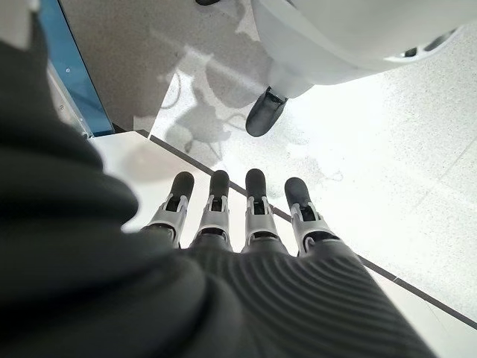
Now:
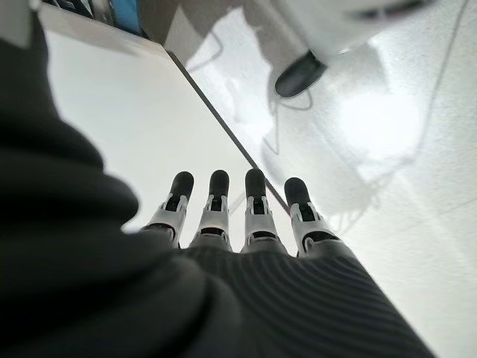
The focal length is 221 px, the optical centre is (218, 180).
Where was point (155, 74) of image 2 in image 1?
[143, 162]
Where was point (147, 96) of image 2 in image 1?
[149, 189]
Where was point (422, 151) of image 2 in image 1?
[400, 134]
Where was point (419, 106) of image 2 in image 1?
[381, 99]
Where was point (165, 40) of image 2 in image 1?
[133, 122]
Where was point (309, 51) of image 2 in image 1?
[267, 88]
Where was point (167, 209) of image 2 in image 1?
on the gripper
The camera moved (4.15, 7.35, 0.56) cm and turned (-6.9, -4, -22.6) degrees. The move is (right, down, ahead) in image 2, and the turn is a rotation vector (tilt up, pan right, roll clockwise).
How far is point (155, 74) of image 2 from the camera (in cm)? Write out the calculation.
Same point in image 1: (143, 162)
Lens distortion: small
Without the rotation = (143, 162) rotated by (6.9, 4, 22.6) degrees = (176, 111)
Shift in y = 111 − 74 = 37 px
Pixels from centre = 111 − 180 = -69 px
Depth = (focal length × move down − pixels from centre × move ahead) / shift = (221 × 7.35 − (-69) × 0.56) / 37 = (1624.35 − (-38.64)) / 37 = 1662.99 / 37 = 44.9 cm
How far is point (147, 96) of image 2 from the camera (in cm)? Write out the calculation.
Same point in image 1: (149, 189)
Lens distortion: small
Without the rotation = (149, 189) rotated by (6.9, 4, 22.6) degrees = (172, 139)
Shift in y = 139 − 96 = 43 px
Pixels from centre = 139 − 180 = -41 px
Depth = (focal length × move down − pixels from centre × move ahead) / shift = (221 × 7.35 − (-41) × 0.56) / 43 = (1624.35 − (-22.96)) / 43 = 1647.31 / 43 = 38.3 cm
